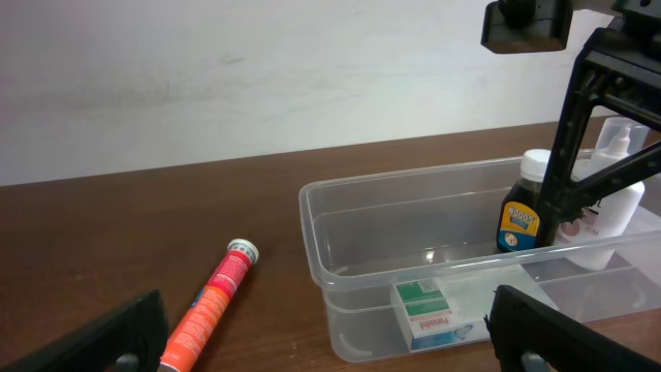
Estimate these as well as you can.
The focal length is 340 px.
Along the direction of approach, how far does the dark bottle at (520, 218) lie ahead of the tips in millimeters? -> approx. 208 mm
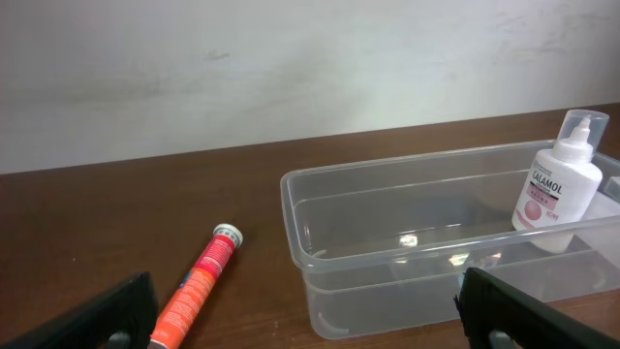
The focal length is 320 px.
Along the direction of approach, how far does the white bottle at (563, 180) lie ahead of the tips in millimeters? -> approx. 198 mm
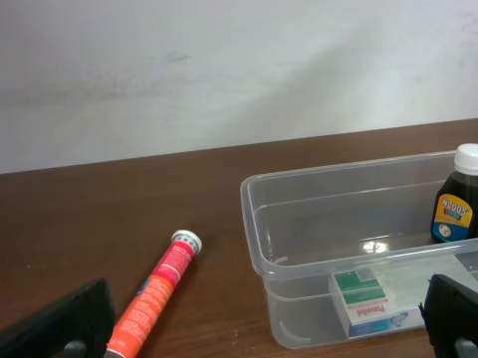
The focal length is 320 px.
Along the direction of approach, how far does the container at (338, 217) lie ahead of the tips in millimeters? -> approx. 225 mm
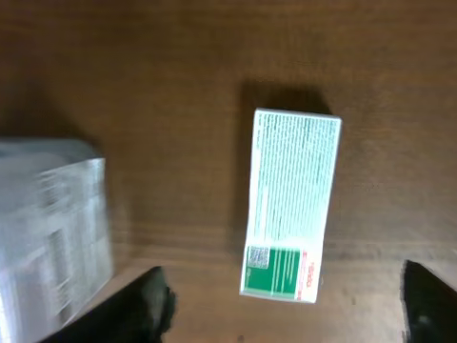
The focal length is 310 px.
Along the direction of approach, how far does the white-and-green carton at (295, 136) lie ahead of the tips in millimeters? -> approx. 104 mm
